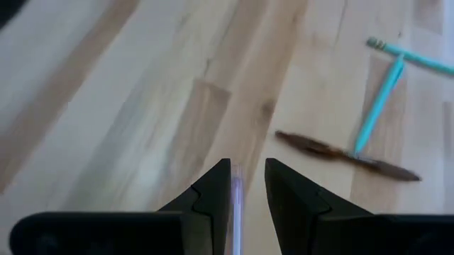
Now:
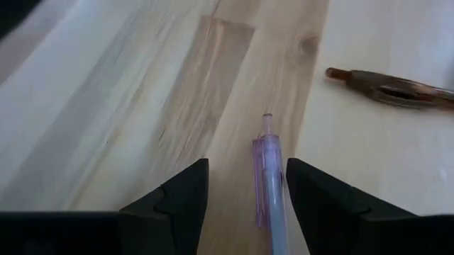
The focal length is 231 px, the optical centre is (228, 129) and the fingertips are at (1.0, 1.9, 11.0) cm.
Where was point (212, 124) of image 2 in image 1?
[200, 163]
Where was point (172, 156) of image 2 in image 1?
[175, 185]
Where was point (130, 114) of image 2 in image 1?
[145, 155]
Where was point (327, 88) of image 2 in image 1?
[275, 143]
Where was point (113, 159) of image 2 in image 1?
[136, 186]
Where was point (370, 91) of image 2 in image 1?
[302, 148]
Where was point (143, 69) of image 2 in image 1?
[153, 121]
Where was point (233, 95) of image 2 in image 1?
[214, 143]
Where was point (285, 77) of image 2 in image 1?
[249, 133]
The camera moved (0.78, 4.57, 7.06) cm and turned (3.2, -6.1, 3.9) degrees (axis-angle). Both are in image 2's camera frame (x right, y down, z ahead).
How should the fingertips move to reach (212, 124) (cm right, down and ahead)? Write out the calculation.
Same point in image 1: (200, 163)
Lens distortion: small
Corrected for the turn = (200, 163) rotated by (-3.2, 6.1, -3.9) degrees = (227, 177)
Shift in y = 177 - 124 = 53 px
Pixels from centre = 177 - 129 = 48 px
Depth = (focal length * move down - pixels from centre * move ahead) / shift = (231 * 4.57 - 48 * 7.06) / 53 = (1055.67 - 338.88) / 53 = 716.79 / 53 = 13.5 cm
Right of the camera = (x - centre x) * depth / focal length = (212 - 228) * 13.5 / 231 = -0.9 cm
Down from the camera = (y - centre y) * depth / focal length = (124 - 129) * 13.5 / 231 = -0.3 cm
Offset = (right, down, depth) - fingertips = (-0.9, -0.3, 13.5) - (1.0, 1.9, 11.0) = (-1.9, -2.2, 2.5) cm
Between the fingers? no
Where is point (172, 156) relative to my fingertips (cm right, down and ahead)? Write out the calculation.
Same point in image 1: (175, 185)
Lens distortion: small
Corrected for the turn = (175, 185) rotated by (-3.2, 6.1, -3.9) degrees = (204, 200)
Shift in y = 200 - 156 = 44 px
Pixels from centre = 200 - 129 = 71 px
Depth = (focal length * move down - pixels from centre * move ahead) / shift = (231 * 4.57 - 71 * 7.06) / 44 = (1055.67 - 501.26) / 44 = 554.41 / 44 = 12.6 cm
Right of the camera = (x - centre x) * depth / focal length = (172 - 228) * 12.6 / 231 = -3.1 cm
Down from the camera = (y - centre y) * depth / focal length = (156 - 129) * 12.6 / 231 = 1.5 cm
Offset = (right, down, depth) - fingertips = (-3.1, 1.5, 12.6) - (1.0, 1.9, 11.0) = (-4.1, -0.4, 1.6) cm
Between the fingers? no
